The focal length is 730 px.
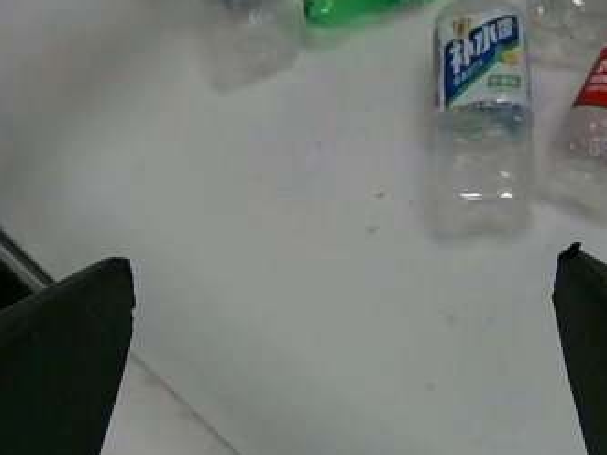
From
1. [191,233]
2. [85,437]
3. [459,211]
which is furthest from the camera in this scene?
[191,233]

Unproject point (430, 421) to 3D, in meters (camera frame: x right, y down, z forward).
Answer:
(0.083, 0.126, 0.476)

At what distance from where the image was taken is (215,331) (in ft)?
1.826

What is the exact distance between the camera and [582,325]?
0.127 m

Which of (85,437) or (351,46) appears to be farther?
(351,46)

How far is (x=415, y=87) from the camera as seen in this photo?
1.832ft

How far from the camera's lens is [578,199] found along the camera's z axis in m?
0.482

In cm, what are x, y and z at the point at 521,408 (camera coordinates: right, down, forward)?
(13.8, 11.4, 45.6)

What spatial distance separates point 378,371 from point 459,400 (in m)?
0.058

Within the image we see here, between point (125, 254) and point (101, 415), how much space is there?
1.596ft

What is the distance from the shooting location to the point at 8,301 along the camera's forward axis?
63.4cm

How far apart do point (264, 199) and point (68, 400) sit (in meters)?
0.458

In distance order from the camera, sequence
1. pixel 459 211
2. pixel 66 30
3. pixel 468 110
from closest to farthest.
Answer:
pixel 468 110
pixel 459 211
pixel 66 30

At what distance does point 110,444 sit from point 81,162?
0.812ft

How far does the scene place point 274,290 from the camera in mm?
549

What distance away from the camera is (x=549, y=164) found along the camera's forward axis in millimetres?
495

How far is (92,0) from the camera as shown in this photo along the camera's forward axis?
72.8 centimetres

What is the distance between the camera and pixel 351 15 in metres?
0.575

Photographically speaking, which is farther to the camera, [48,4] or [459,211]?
[48,4]

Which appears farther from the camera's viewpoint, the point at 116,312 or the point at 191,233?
the point at 191,233

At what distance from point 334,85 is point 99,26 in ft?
0.881

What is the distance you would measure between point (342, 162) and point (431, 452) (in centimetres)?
22.2

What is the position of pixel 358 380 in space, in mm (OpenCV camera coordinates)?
(38, 104, 502)
